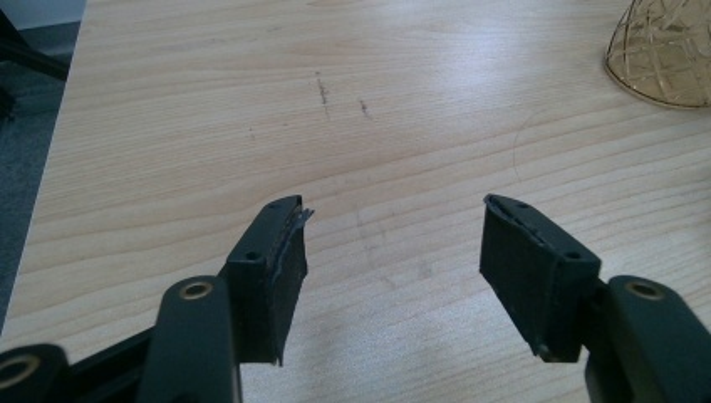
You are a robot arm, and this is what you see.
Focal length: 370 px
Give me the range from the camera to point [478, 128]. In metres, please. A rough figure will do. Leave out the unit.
0.20

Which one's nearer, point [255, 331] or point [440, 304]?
point [255, 331]

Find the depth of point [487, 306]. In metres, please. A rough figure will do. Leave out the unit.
0.14

